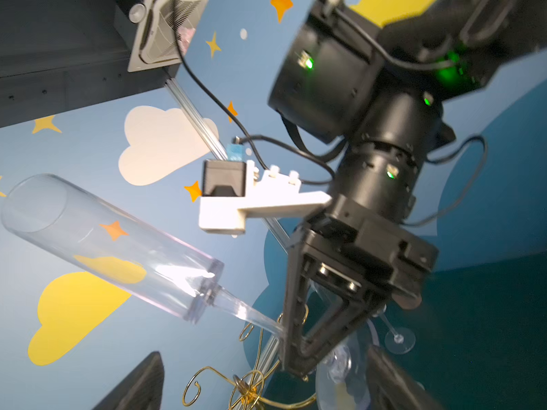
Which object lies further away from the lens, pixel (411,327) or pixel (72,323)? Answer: pixel (411,327)
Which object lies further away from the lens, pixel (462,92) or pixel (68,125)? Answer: pixel (68,125)
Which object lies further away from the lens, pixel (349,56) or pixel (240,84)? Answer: pixel (240,84)
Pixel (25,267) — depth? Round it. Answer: ~43 cm
